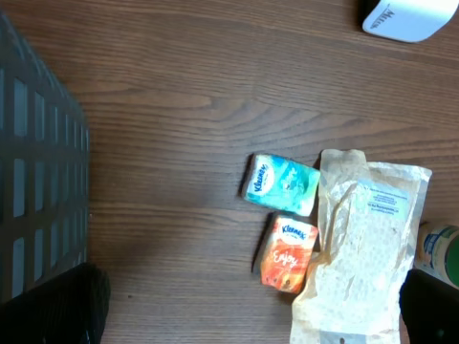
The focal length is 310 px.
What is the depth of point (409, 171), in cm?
37.8
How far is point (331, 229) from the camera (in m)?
0.335
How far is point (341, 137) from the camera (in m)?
0.373
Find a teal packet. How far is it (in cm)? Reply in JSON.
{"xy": [281, 184], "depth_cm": 32.7}
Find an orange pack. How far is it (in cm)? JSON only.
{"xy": [283, 258], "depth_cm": 33.1}
